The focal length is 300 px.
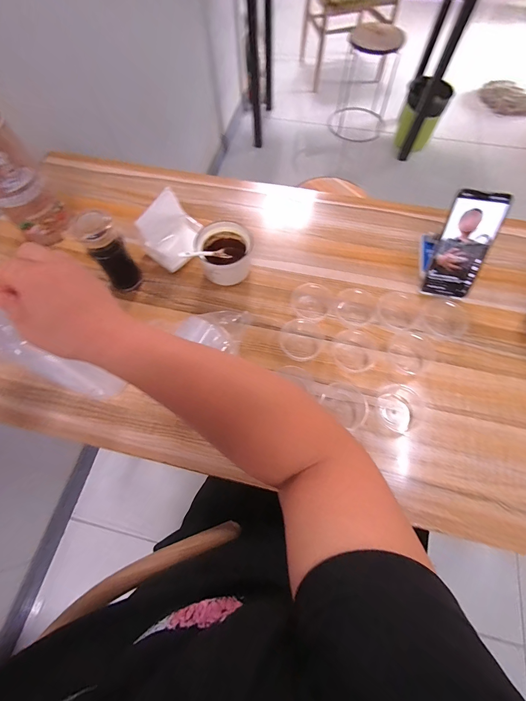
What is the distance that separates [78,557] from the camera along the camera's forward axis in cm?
98.7

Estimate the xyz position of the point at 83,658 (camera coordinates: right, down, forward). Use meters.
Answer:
(-0.139, 0.238, 0.235)

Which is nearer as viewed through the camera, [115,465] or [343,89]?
[115,465]

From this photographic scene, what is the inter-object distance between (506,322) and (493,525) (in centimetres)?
32.2

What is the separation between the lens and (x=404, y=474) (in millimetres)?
422

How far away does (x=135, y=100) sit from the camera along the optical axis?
3.701 ft

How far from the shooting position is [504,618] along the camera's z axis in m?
0.93

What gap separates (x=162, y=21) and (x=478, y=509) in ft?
5.59

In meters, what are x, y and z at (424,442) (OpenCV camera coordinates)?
(0.233, 0.132, 0.439)

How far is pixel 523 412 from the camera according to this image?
0.46 m

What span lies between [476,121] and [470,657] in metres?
2.77

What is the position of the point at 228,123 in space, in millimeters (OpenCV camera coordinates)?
(-193, -1260, 1688)

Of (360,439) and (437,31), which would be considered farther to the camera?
(437,31)

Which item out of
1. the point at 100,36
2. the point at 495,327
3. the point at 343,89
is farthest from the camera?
the point at 343,89

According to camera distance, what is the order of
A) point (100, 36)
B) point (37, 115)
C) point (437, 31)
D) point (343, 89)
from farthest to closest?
point (343, 89) → point (437, 31) → point (100, 36) → point (37, 115)

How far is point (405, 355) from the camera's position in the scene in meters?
0.48

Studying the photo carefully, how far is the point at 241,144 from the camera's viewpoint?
1.80 metres

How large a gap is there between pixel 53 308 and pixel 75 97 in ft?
3.42

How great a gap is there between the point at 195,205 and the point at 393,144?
1766 mm

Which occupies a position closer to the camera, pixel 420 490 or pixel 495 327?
pixel 420 490

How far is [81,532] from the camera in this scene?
1.02 m

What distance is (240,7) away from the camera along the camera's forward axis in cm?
152.7

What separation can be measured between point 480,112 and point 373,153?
2.766 ft
